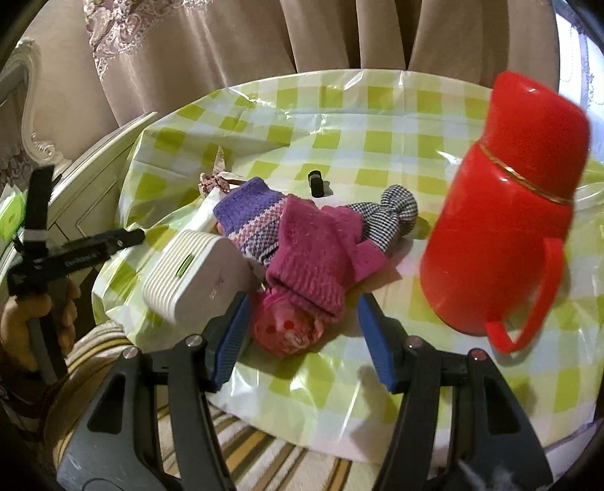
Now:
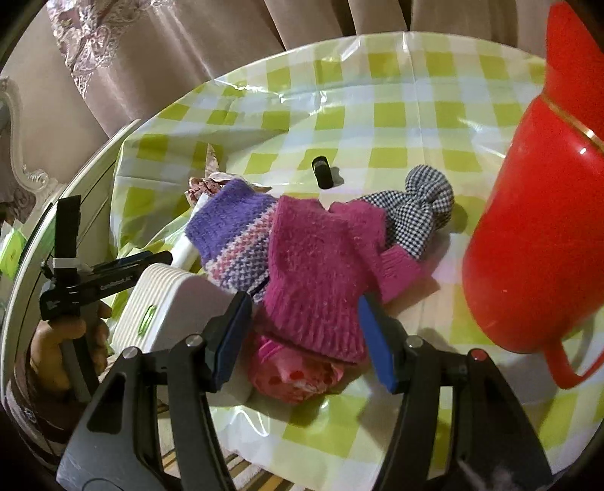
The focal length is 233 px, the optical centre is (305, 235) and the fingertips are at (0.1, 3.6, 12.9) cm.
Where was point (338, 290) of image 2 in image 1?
[324, 262]
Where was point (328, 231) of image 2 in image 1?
[320, 222]
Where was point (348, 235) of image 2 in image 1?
[335, 227]
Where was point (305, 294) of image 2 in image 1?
[302, 259]
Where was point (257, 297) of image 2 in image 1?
[266, 261]
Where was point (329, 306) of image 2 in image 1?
[318, 270]
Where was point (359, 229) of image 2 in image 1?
[342, 224]
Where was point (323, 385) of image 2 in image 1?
[306, 340]
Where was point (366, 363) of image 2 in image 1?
[341, 317]
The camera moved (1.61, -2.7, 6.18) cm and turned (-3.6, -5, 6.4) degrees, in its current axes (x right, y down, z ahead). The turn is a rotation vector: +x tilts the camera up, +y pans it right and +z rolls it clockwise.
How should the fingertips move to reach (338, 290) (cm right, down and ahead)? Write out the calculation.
In image 1: (324, 262)
Lens distortion: small
With the camera's turn undone = (324, 262) rotated by (3.6, 5, -6.4) degrees = (347, 244)
Parallax in y = 244 - 290 = -46 px
Pixels from centre = 244 - 235 = 9 px
Depth = (focal length * move down - pixels from centre * move ahead) / parallax = (233 * (-2.7) - 9 * 6.18) / (-46) = (-629.1 - 55.62) / (-46) = -684.72 / (-46) = 14.9 cm
Right of the camera = (x - centre x) * depth / focal length = (338 - 305) * 14.9 / 233 = 2.1 cm
Down from the camera = (y - centre y) * depth / focal length = (290 - 235) * 14.9 / 233 = 3.5 cm
From the fingertips = (right, down, depth) - fingertips = (2.1, 3.5, 14.9) - (0.1, 3.6, 12.9) = (2.0, -0.1, 2.0) cm
Between the fingers? no
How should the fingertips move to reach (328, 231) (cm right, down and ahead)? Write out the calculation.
In image 1: (320, 222)
Lens distortion: small
With the camera's turn undone = (320, 222) rotated by (3.6, 5, -6.4) degrees = (338, 204)
Parallax in y = 204 - 231 = -27 px
Pixels from centre = 204 - 235 = -31 px
Depth = (focal length * move down - pixels from centre * move ahead) / parallax = (233 * (-2.7) - (-31) * 6.18) / (-27) = (-629.1 - (-191.58)) / (-27) = -437.52 / (-27) = 16.2 cm
Right of the camera = (x - centre x) * depth / focal length = (328 - 305) * 16.2 / 233 = 1.6 cm
Down from the camera = (y - centre y) * depth / focal length = (231 - 235) * 16.2 / 233 = -0.3 cm
From the fingertips = (right, down, depth) - fingertips = (1.6, -0.3, 16.2) - (0.1, 3.6, 12.9) = (1.5, -3.9, 3.3) cm
Between the fingers? no
